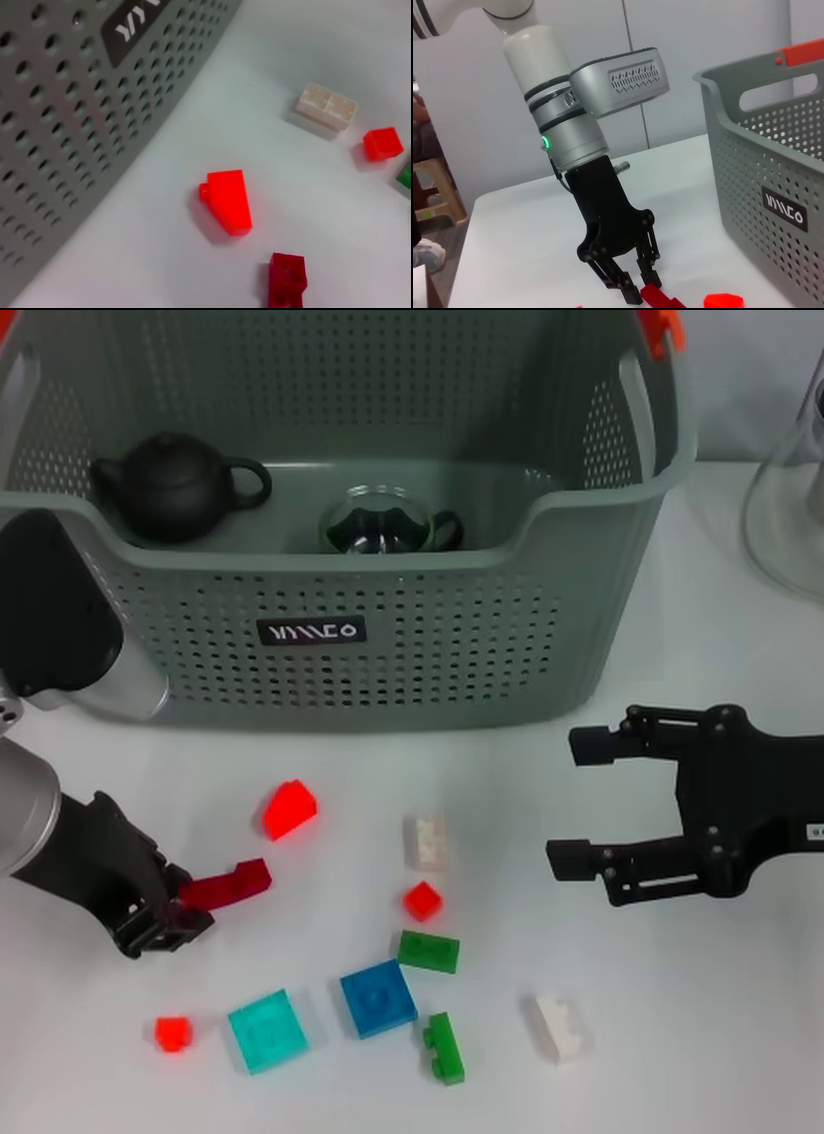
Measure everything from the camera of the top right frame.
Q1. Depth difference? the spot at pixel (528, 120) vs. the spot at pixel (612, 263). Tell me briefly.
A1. Close to 37.6 centimeters.

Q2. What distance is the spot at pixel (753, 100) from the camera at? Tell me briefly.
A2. About 83.4 centimeters.

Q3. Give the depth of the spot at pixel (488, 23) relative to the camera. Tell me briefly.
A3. The camera is 67.6 centimeters from the spot at pixel (488, 23).

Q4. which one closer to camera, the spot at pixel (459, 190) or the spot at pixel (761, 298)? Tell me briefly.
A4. The spot at pixel (761, 298) is in front.

